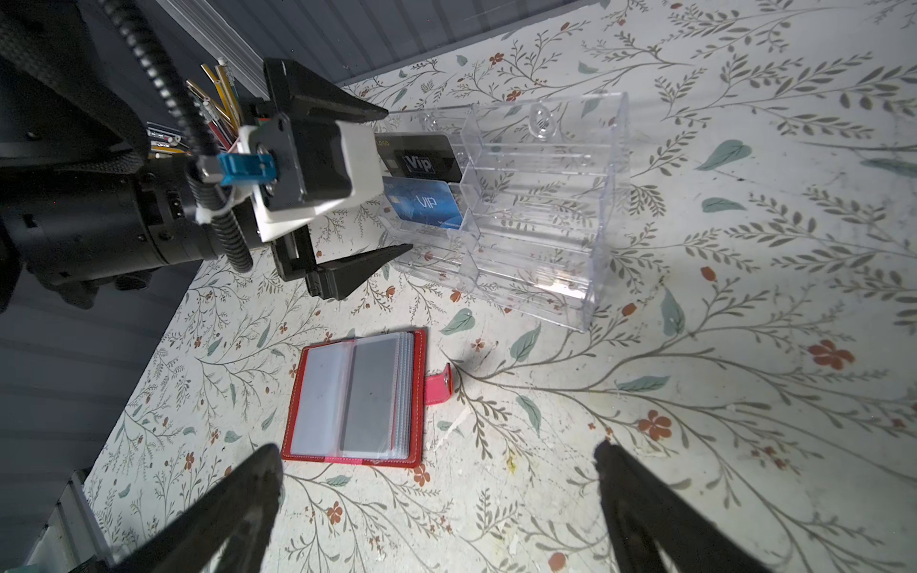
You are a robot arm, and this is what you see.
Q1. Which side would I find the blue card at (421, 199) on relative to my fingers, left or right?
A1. left

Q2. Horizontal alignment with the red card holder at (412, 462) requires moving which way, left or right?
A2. left

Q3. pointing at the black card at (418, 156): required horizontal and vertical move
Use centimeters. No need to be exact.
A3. left 2 cm, up 6 cm

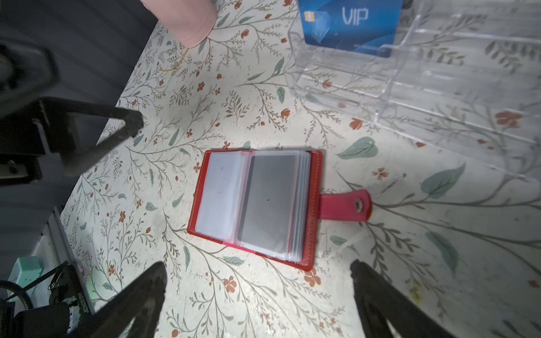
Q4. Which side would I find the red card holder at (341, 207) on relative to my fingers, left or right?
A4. right

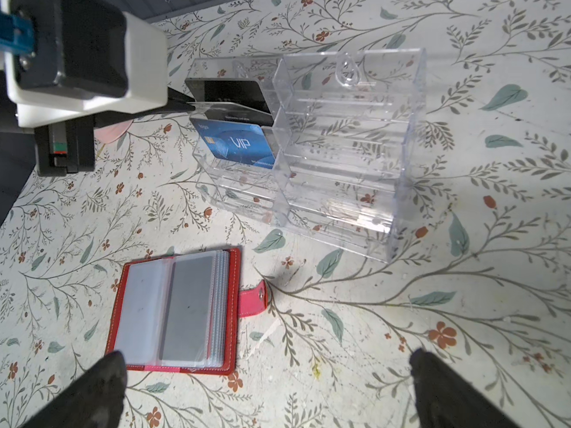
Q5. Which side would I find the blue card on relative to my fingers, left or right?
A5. left

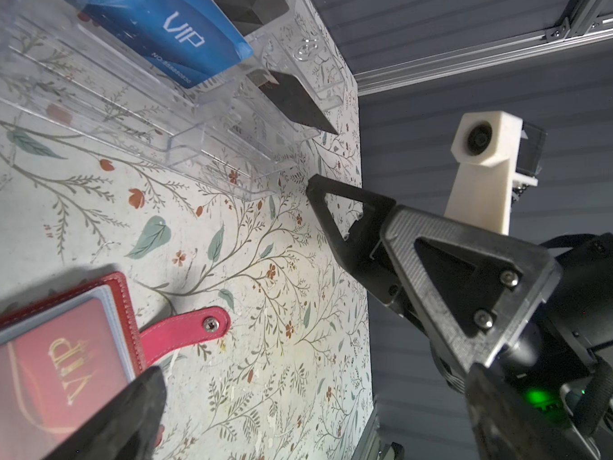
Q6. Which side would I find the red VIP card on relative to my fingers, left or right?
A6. left

